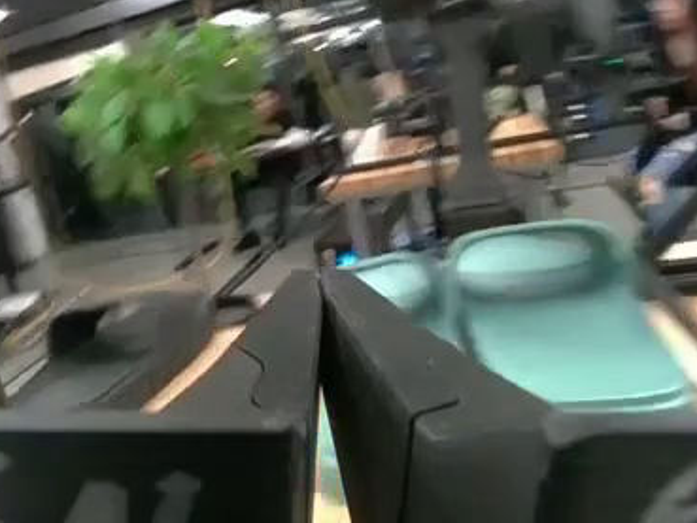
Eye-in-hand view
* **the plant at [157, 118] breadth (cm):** 19.6
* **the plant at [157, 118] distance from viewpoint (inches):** 22.2
